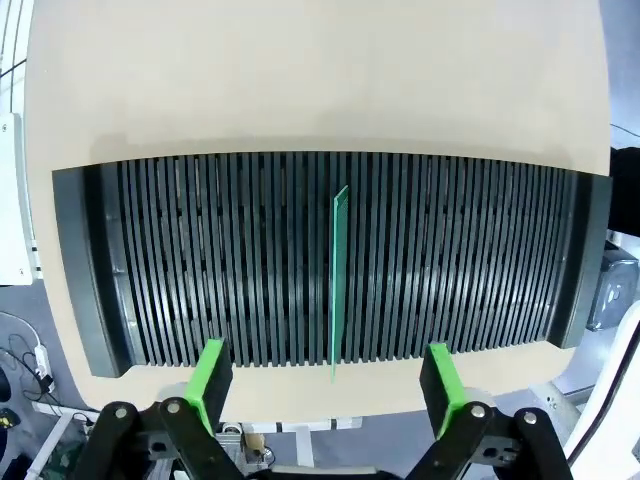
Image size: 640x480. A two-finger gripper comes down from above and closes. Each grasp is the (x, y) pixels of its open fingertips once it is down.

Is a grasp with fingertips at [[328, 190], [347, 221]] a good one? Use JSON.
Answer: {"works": false, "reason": "slips"}

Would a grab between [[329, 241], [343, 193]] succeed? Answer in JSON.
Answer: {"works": false, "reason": "too_narrow"}

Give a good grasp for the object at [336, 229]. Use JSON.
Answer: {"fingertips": [[312, 220], [360, 215]]}

